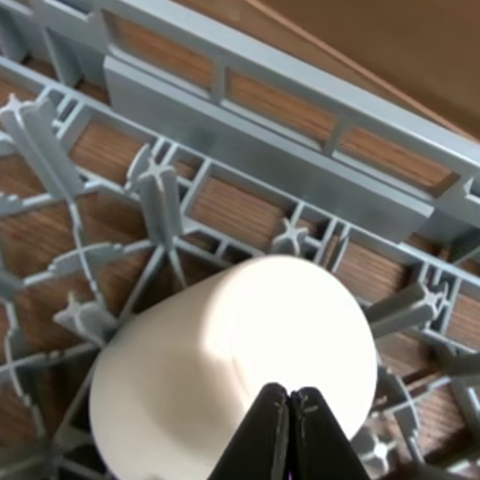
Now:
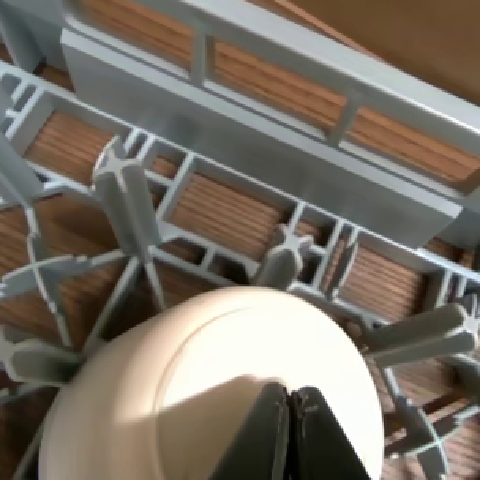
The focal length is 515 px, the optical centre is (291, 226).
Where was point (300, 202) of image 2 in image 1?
[300, 202]
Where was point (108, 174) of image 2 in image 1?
[149, 177]
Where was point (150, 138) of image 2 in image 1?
[174, 145]
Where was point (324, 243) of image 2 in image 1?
[320, 238]
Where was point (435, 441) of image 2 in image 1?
[408, 401]
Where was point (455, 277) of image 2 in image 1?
[432, 268]
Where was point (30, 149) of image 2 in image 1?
[71, 153]
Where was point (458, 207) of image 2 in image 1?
[431, 208]
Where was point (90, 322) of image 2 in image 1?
[123, 300]
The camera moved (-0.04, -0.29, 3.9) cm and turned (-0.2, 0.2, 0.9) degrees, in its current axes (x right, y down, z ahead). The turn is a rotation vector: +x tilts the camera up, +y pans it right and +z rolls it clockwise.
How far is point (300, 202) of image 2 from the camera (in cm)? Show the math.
Same point in image 1: (300, 202)
Lens distortion: small
With the camera's turn undone = (300, 202) rotated by (0.2, -0.2, -0.9) degrees = (298, 200)
Shift in x = 298 - 300 = -2 px, too small to triangulate
Depth ≈ 22.4 cm
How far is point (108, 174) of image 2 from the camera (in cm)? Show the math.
Same point in image 1: (149, 177)
Lens distortion: small
With the camera's turn undone = (149, 177) rotated by (0.2, -0.2, -0.9) degrees = (146, 177)
Shift in x = 146 - 108 = 38 px
Pixels from centre = 146 - 291 = -145 px
Depth = (focal length * move right - pixels from centre * move ahead) / shift = (515 * (-0.04) - (-145) * 3.9) / 38 = (-20.6 - (-565.5)) / 38 = 544.9 / 38 = 14.3 cm
